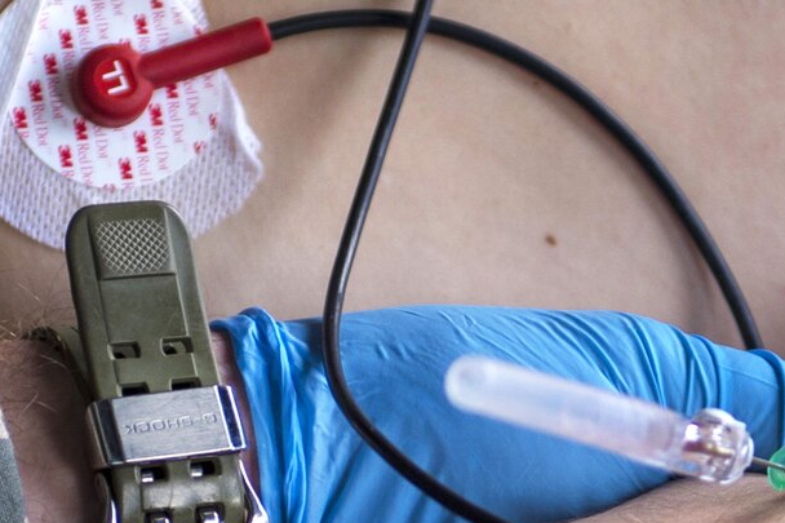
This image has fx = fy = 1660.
Prompt: Sanity check: how long is the red electrode clip really? Use millimeters. Just the number.
Response: 48

Prompt: Camera-wise, the wristwatch or the red electrode clip, which is closer?
Response: wristwatch

